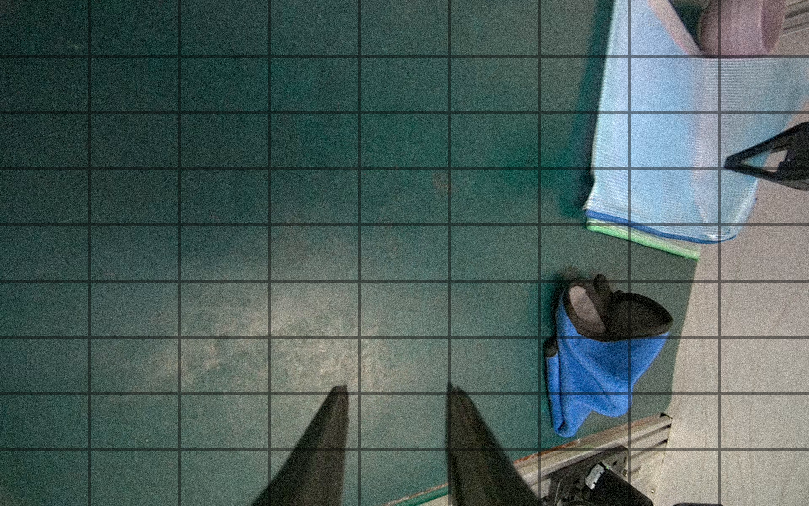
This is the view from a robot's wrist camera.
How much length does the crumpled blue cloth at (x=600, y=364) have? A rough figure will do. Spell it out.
eighteen centimetres
